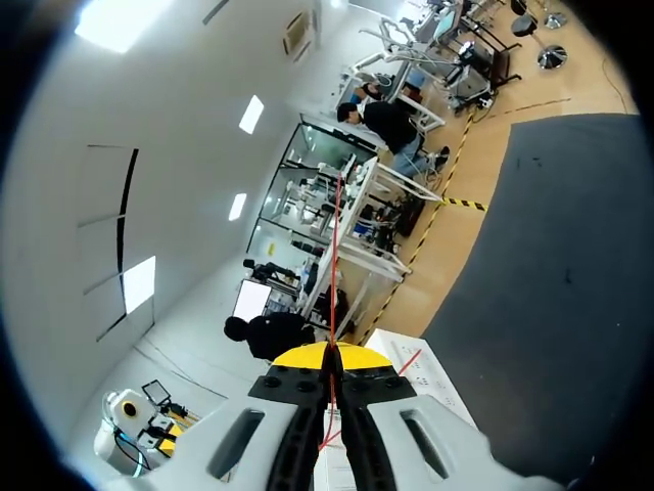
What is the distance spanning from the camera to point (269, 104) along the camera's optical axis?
10.449 ft

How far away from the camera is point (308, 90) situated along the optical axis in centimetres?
360.7

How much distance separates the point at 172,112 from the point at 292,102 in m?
3.190

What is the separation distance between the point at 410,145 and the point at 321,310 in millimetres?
2479

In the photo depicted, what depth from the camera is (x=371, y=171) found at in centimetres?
157.8

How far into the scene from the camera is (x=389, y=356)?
26.1 cm

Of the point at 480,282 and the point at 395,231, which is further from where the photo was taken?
the point at 395,231

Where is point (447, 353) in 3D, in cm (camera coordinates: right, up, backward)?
(18.3, -16.4, -28.1)

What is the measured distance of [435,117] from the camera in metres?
2.045

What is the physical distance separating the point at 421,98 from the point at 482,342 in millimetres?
4543

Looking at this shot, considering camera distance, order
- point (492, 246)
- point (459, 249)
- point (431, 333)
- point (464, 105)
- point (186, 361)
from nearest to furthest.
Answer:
1. point (492, 246)
2. point (431, 333)
3. point (459, 249)
4. point (464, 105)
5. point (186, 361)

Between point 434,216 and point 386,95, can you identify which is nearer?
point 434,216

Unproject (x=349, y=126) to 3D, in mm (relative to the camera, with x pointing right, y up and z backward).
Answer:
(371, 2653, -4067)

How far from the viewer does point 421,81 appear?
10.888 feet

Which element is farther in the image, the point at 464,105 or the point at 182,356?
the point at 182,356

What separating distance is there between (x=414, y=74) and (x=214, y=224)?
520.9 centimetres

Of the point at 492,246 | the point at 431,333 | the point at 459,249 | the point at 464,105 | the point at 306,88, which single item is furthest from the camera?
the point at 306,88

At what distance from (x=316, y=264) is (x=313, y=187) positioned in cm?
120.9

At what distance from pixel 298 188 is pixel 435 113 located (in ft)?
7.594

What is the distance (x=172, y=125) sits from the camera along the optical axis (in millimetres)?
1384

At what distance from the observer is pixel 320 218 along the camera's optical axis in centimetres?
338.6

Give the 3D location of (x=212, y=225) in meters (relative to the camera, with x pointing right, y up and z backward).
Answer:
(-2.188, 0.451, -3.465)

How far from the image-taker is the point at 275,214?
17.248 feet
